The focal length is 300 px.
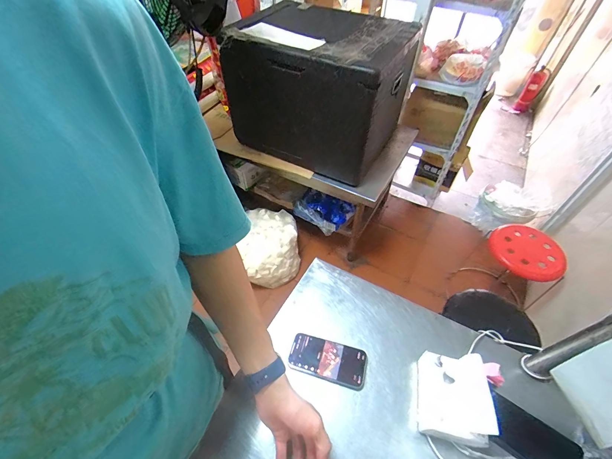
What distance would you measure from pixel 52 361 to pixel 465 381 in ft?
1.750

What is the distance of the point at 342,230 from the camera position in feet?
5.439

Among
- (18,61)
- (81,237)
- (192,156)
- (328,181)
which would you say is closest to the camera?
(18,61)

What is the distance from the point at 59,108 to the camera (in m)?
0.168

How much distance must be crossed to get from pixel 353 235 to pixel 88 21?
1530mm

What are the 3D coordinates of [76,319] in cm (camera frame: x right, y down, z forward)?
(-15.4, 6.1, 20.1)

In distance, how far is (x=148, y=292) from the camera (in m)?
0.243

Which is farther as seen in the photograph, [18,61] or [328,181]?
[328,181]

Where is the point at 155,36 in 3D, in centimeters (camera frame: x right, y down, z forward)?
(-11.3, -14.4, 22.4)

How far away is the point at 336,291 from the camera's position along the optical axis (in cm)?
68.1

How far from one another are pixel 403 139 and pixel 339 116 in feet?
2.220

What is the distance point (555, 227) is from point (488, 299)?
1.009 metres

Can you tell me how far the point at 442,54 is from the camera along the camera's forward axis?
1.708 metres

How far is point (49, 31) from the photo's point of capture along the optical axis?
160 mm

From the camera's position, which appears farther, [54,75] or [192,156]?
[192,156]

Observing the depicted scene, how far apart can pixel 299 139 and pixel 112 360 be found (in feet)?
3.867

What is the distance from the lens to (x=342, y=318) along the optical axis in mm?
638

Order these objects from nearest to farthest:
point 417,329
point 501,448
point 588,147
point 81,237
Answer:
1. point 81,237
2. point 501,448
3. point 417,329
4. point 588,147

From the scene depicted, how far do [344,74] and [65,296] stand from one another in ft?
3.328

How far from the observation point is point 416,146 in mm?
2099

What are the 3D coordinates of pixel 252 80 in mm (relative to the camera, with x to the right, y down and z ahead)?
(-223, -623, 1252)

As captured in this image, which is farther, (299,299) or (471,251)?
(471,251)

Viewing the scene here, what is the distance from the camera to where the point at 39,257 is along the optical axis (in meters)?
0.169
